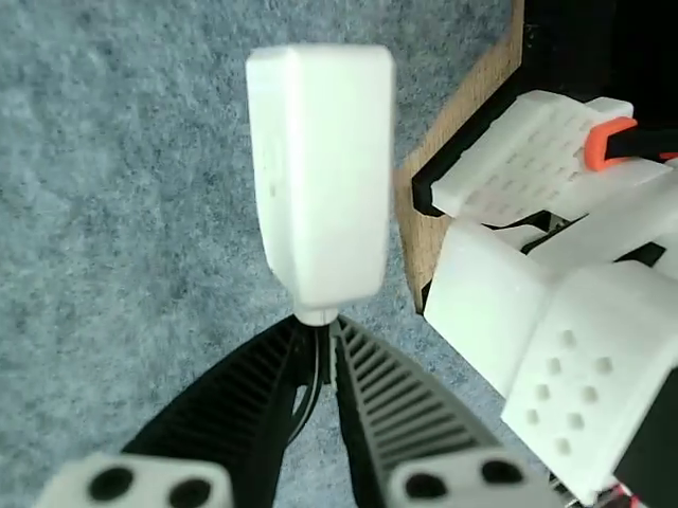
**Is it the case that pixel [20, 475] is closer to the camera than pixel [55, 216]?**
no

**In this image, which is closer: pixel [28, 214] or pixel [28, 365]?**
pixel [28, 214]

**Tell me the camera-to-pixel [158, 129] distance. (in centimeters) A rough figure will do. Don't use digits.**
thirteen centimetres

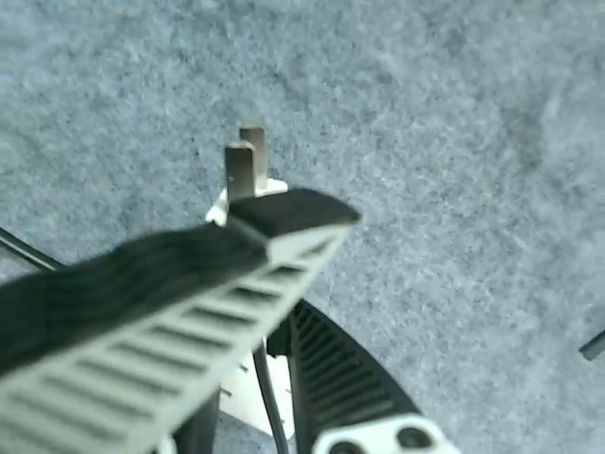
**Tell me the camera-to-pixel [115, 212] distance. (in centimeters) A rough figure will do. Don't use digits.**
seventeen centimetres

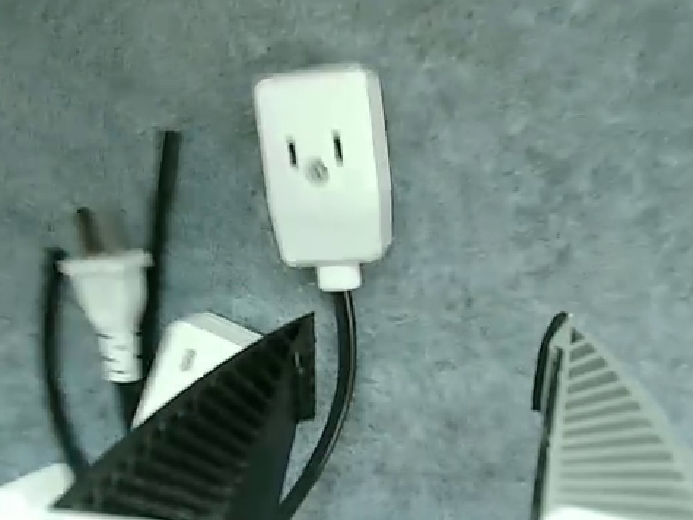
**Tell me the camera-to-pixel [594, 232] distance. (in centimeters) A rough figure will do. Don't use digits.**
sixteen centimetres

